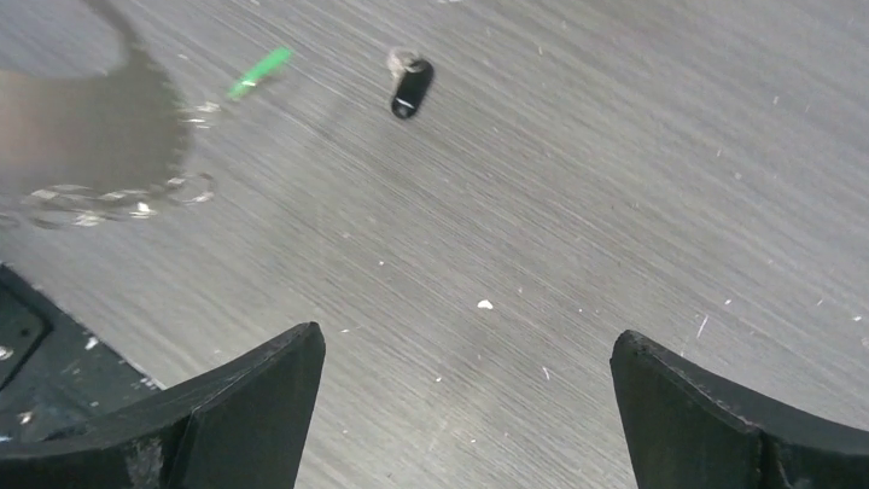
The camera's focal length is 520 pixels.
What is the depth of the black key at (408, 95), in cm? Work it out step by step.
True size: about 4.8 cm
Endpoints: (398, 116), (426, 61)
Size in the image = sqrt((426 - 398)^2 + (116 - 61)^2) = 62 px
Distance from the camera = focal length * true size / size in the image = 520 * 4.8 / 62 = 40.3 cm
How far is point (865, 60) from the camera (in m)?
0.378
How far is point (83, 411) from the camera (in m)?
0.392
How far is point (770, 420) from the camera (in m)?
0.082
